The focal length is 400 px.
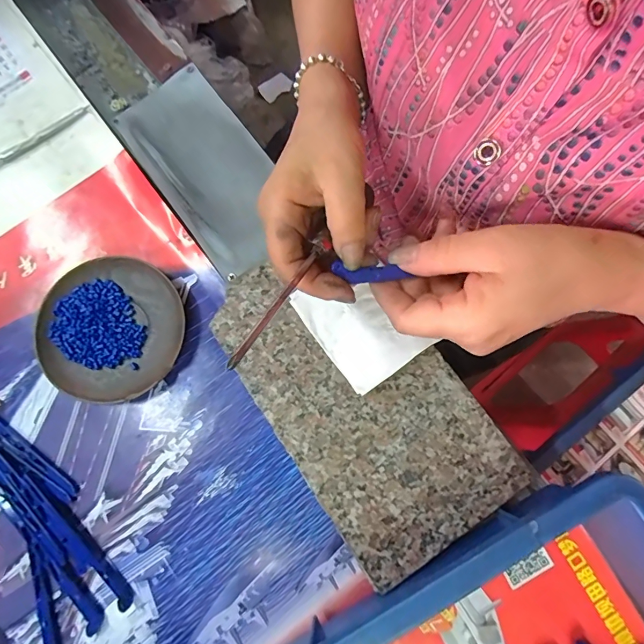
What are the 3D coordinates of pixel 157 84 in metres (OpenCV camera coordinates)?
(-0.154, -0.223, 0.379)

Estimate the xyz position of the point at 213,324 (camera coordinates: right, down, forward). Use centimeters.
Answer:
(-8.3, 0.2, 30.9)

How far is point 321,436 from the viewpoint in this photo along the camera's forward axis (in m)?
0.29

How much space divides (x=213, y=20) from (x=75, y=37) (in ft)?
2.79

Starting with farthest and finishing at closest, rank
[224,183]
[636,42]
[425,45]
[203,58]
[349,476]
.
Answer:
[203,58] > [224,183] > [349,476] > [425,45] > [636,42]

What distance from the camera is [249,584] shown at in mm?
296

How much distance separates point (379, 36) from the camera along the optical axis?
9.86 inches

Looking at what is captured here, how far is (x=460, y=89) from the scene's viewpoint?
0.774 ft

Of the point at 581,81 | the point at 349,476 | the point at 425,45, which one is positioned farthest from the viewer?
the point at 349,476

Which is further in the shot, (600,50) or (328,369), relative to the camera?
(328,369)

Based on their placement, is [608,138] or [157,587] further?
[157,587]

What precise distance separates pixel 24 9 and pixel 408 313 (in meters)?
0.50

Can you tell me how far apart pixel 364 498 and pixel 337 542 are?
0.05 metres

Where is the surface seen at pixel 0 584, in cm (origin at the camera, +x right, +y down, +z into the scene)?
(-23.7, 19.4, 29.8)

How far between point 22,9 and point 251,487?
0.51m

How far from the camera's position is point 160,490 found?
31.0 centimetres

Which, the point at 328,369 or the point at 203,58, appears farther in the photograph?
the point at 203,58

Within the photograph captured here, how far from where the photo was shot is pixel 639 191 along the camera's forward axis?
7.99 inches

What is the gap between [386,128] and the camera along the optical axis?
28.8cm

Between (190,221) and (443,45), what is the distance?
0.746ft

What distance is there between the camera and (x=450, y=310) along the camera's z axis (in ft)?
0.69

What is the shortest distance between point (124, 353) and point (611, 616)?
0.40m

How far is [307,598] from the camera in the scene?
29.2 centimetres
